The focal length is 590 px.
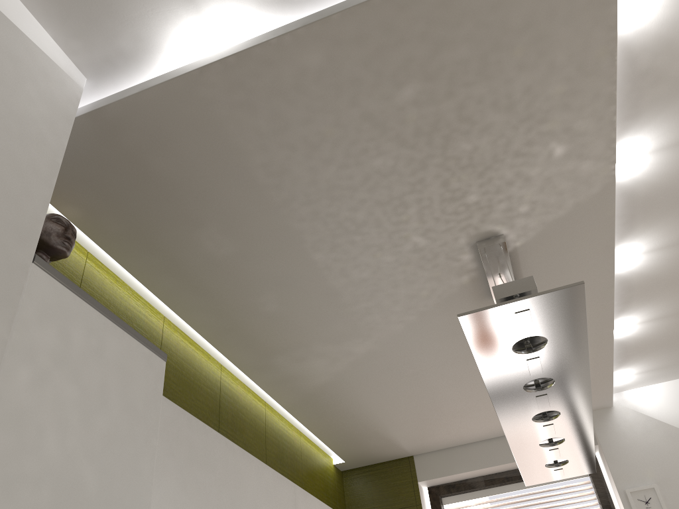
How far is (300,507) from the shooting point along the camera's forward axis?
267cm

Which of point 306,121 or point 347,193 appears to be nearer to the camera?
point 306,121

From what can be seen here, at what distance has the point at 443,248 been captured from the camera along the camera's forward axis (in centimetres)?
241

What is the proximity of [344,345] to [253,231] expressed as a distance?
978 mm

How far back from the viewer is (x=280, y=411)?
3589mm

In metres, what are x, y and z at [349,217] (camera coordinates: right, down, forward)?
(0.04, -0.14, 2.21)

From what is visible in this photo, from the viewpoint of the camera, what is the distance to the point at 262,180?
2.03m

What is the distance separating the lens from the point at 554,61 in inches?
69.2

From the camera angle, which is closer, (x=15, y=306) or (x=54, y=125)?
(x=15, y=306)

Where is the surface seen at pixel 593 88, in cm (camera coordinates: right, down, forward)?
(80, -52, 185)

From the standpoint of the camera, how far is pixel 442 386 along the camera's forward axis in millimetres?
3428

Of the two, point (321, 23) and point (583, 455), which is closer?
point (321, 23)

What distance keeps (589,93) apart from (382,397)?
2.18m

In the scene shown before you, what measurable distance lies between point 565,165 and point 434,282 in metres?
0.77

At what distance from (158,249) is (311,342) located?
97 centimetres

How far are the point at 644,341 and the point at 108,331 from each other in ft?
10.00

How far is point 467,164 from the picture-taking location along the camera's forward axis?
2054 millimetres

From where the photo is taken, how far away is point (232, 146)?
1895 mm

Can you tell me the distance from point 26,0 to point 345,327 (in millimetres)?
1836

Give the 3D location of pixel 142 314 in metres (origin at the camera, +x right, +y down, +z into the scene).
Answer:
(-0.84, 0.26, 2.51)

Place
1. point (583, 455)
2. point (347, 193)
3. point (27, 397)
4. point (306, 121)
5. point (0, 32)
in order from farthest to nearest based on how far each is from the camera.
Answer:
point (583, 455) → point (347, 193) → point (306, 121) → point (0, 32) → point (27, 397)

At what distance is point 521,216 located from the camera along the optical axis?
2.30 m

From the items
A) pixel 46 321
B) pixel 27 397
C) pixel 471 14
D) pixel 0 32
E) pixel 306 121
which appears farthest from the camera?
pixel 306 121
